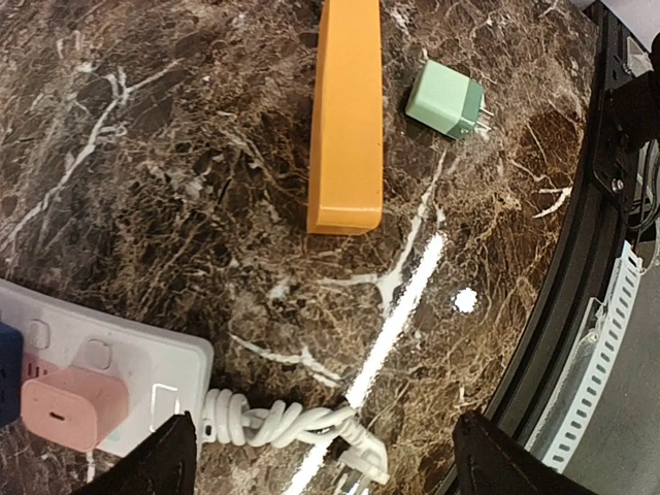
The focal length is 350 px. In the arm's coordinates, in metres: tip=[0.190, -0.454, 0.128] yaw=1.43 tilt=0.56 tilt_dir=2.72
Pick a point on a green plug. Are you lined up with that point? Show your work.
Green plug: at (446, 102)
Spot straight below the gripper: (296, 361)
Offset right in the picture: about 0.093 m
Offset up in the picture: about 0.158 m
Picture right, in the arm's axes = (cos(yaw), sin(yaw)) = (cos(1.43), sin(1.43)) = (0.140, 0.990)
Picture up, in the arm's axes = (-sin(yaw), cos(yaw)) = (-0.990, 0.140)
Move = offset right * picture right + offset up * picture up = 0.093 * (0.140, 0.990) + 0.158 * (-0.990, 0.140) = (-0.143, 0.114) m
Goal = tip + move = (0.190, -0.454) + (-0.143, 0.114) = (0.047, -0.340) m
Length of the move = sqrt((-0.143)^2 + 0.114^2) = 0.183 m
Lined up (within 0.02 m)? 0.183 >= 0.02, so no
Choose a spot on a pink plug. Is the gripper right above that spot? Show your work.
Pink plug: at (72, 406)
Spot straight below the gripper: (296, 361)
Offset right in the picture: about -0.105 m
Offset up in the picture: about -0.010 m
Picture right, in the arm's axes = (cos(yaw), sin(yaw)) = (cos(1.43), sin(1.43)) = (0.140, 0.990)
Picture up, in the arm's axes = (-sin(yaw), cos(yaw)) = (-0.990, 0.140)
Move = offset right * picture right + offset up * picture up = -0.105 * (0.140, 0.990) + (-0.010) * (-0.990, 0.140) = (-0.005, -0.105) m
Goal = tip + move = (0.190, -0.454) + (-0.005, -0.105) = (0.185, -0.559) m
Length of the move = sqrt((-0.005)^2 + (-0.105)^2) = 0.105 m
Lined up (within 0.02 m)? 0.105 >= 0.02, so no
